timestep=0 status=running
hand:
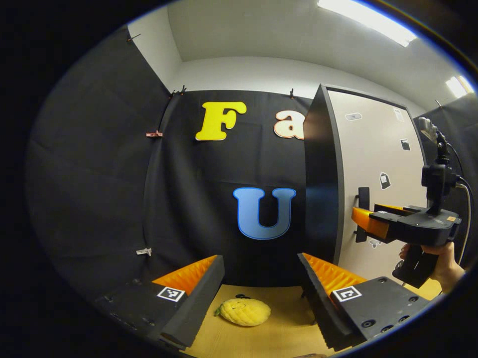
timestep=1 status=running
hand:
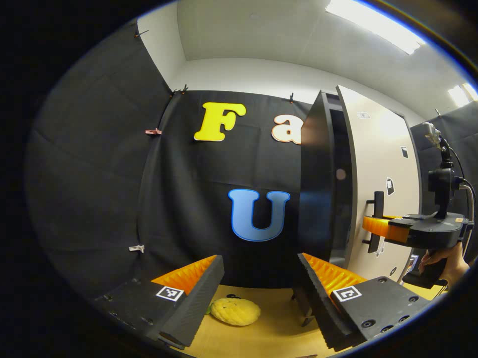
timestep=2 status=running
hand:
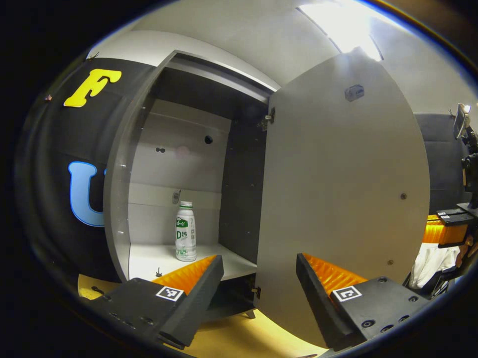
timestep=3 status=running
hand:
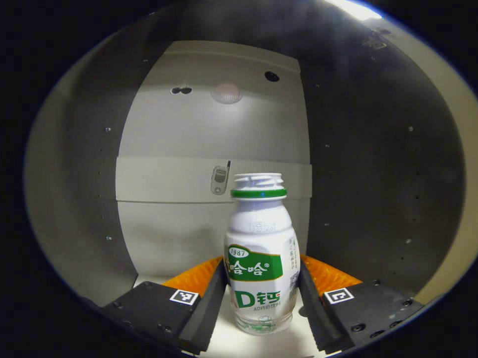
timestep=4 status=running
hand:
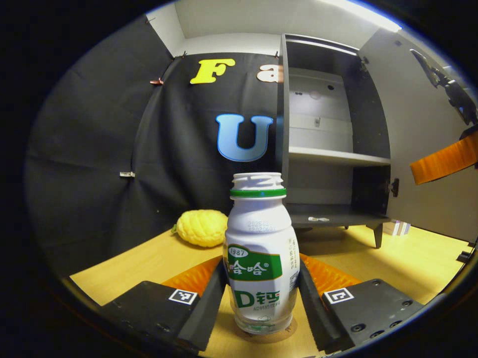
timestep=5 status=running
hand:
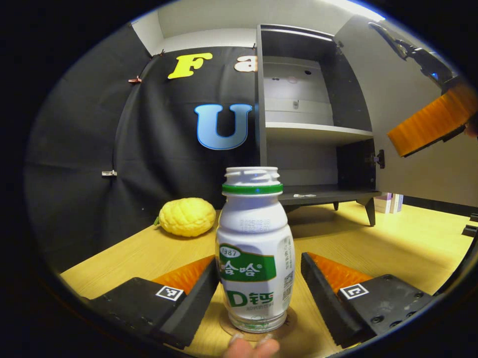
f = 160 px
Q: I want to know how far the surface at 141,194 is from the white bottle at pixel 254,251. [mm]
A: 885 mm
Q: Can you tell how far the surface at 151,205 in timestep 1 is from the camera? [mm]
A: 744 mm
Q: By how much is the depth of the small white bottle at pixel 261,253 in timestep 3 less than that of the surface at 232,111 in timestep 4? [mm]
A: 724 mm
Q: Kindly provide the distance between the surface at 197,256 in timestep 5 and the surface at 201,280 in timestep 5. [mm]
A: 263 mm
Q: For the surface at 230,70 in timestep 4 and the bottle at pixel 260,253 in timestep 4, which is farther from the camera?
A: the surface at 230,70 in timestep 4
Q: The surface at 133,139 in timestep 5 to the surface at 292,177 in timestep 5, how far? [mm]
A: 897 mm
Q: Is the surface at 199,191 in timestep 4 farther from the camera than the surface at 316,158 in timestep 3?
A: yes
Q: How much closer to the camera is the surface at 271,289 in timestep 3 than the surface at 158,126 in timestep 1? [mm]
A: 752 mm
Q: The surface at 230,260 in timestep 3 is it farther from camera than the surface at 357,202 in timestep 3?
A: no
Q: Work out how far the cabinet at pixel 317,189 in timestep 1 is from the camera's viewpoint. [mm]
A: 463 mm
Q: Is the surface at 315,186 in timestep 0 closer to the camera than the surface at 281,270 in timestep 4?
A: no
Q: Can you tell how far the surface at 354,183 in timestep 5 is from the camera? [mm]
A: 484 mm
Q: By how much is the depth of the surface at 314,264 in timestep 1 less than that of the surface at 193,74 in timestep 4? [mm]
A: 726 mm
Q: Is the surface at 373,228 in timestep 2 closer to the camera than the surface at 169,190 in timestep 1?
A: yes
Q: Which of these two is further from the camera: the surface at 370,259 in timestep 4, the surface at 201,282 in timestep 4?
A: the surface at 370,259 in timestep 4
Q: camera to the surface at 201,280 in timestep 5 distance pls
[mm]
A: 95 mm
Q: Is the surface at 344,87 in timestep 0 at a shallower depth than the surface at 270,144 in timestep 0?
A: yes
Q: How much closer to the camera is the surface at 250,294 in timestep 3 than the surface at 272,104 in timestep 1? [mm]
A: 861 mm
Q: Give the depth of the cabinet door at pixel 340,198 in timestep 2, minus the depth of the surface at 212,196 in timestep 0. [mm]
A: -557 mm
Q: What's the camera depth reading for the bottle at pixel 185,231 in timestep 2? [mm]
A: 415 mm
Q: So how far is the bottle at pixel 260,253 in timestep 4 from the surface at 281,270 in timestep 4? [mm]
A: 22 mm
